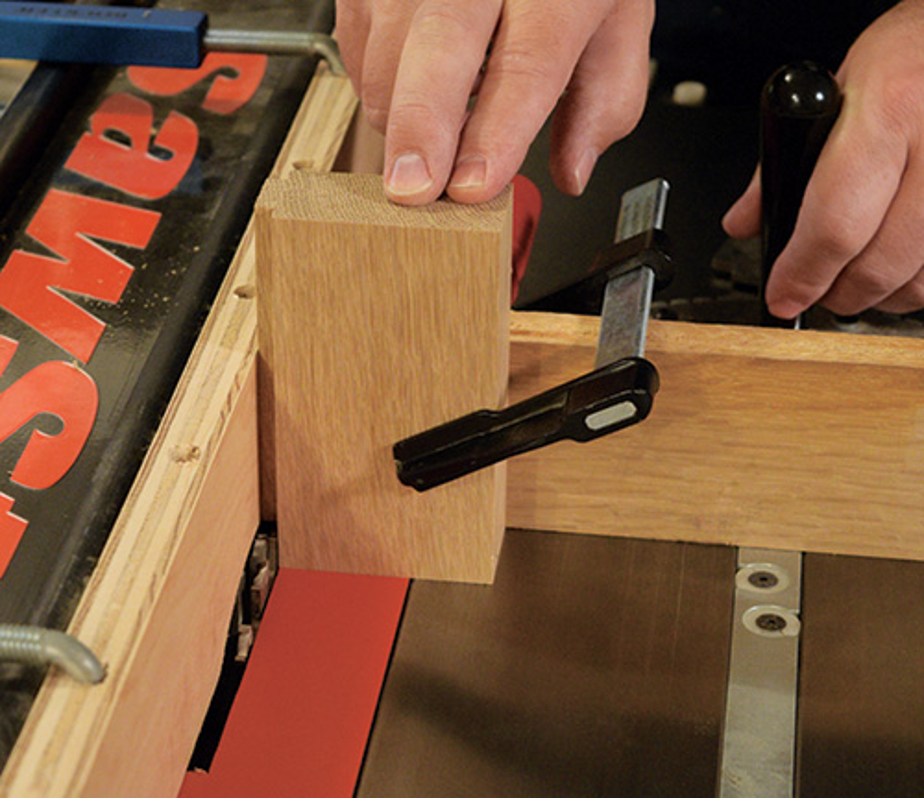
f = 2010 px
Judging by eye, the spot at (584, 351) is 715mm from the camera.
The oak wood block at (379, 370) is at a depth of 699mm.
The black rubber grip at (791, 154) appears at a camera distance of 788mm.
Measured from the camera, the spot at (45, 263) is 791mm away.
